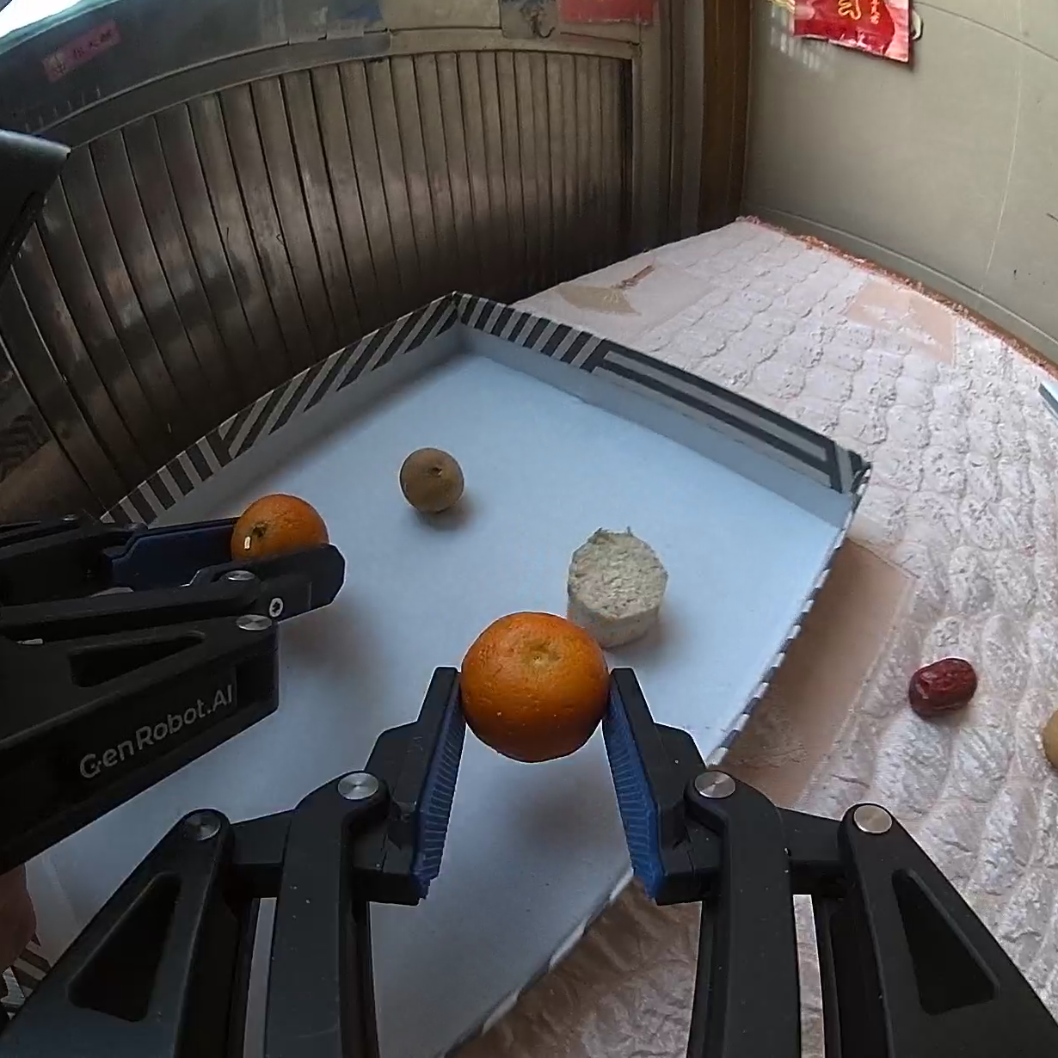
1. With the origin at the pale cut chunk and x increasing to the right in the image, is the brown round fruit located at column 432, row 478's x coordinate positive or negative?
negative
2. To touch the pale cut chunk and then the brown round fruit located at column 432, row 478, should the gripper travel to the left or right?
left
